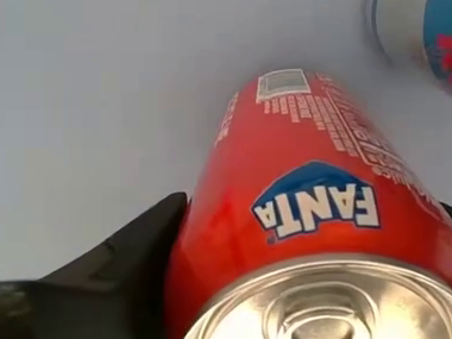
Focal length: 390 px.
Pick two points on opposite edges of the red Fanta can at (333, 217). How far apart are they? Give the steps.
True size ≈ 5.2 cm
Edge pixels: (186, 217), (449, 217)
Size in the image = 449 - 186 = 263 px
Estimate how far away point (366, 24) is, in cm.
15.7
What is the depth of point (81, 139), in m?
0.174
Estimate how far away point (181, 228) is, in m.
0.084
